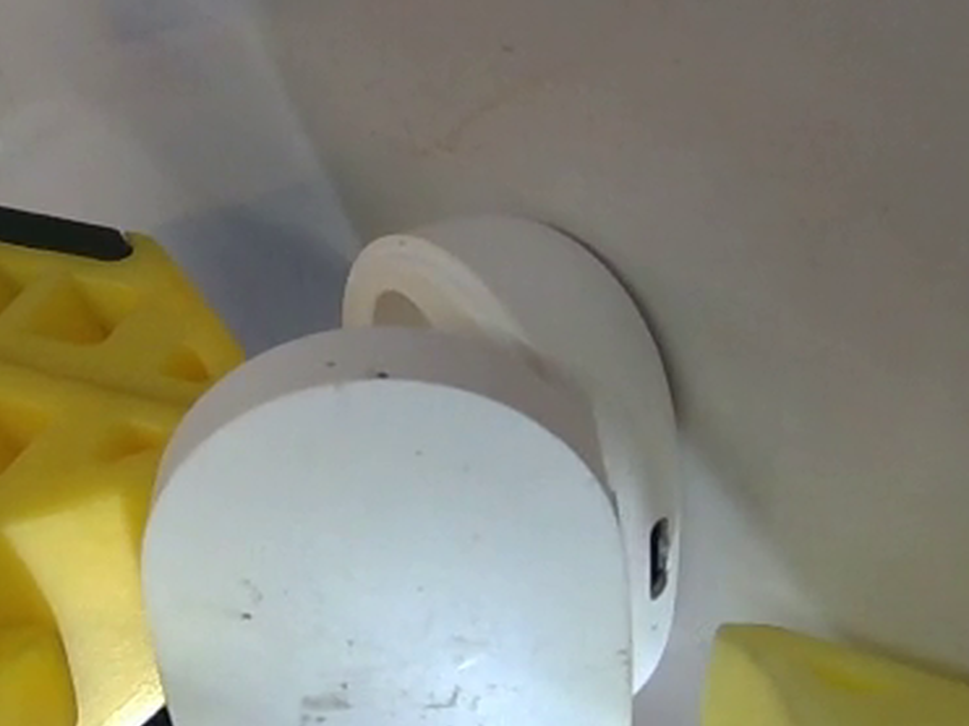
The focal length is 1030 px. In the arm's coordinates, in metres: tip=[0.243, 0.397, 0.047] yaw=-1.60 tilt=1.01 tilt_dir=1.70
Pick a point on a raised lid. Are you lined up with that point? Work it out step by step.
Raised lid: pixel (382, 638)
Where the gripper would land if lowered straight down: (380, 675)
Offset right in the image ≈ 0.004 m
Offset up in the image ≈ 0.012 m
Image right, in the arm's axes = (cos(yaw), sin(yaw)) = (cos(-1.60), sin(-1.60)) = (-0.029, -1.000)
Image up, in the arm's axes = (-sin(yaw), cos(yaw)) = (1.000, -0.029)
Move = offset right × image right + offset up × image up = 0.004 × (-0.029, -1.000) + 0.012 × (1.000, -0.029) = (0.012, -0.004) m
Goal = tip + move = (0.243, 0.397) + (0.012, -0.004) = (0.255, 0.393) m
Distance to move = √(0.012² + (-0.004)²) = 0.013 m
Lined up (within 0.02 m)? 0.013 < 0.02, so yes
